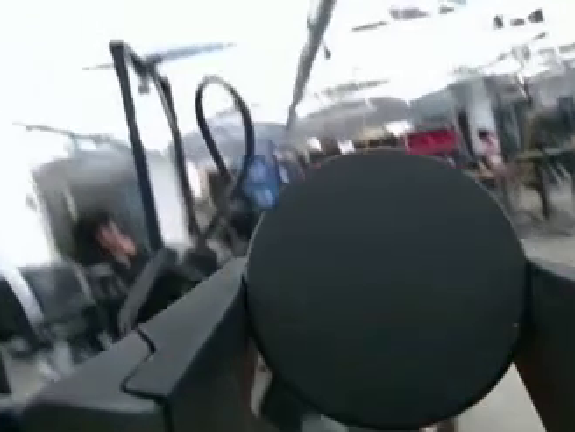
- In this image, is the black end cap at (x=390, y=287) narrower than 0.09 metres? Answer yes or no.
= yes
- What's the z-distance of the black end cap at (x=390, y=287) from the camera (m)? No need to be exact. Digits only.
= 0.09
